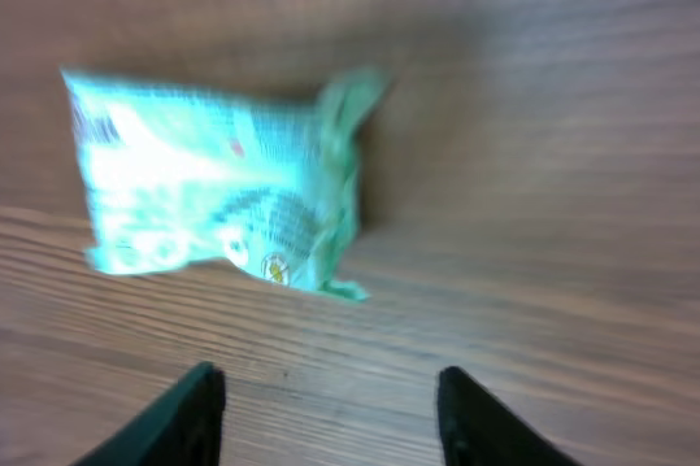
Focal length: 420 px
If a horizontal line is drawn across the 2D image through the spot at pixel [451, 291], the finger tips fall below it.
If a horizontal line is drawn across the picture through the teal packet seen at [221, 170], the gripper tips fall below it.
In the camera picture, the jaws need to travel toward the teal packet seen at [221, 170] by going up.
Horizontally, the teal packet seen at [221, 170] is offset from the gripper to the left.
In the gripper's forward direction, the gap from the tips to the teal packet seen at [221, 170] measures 6.7 cm.
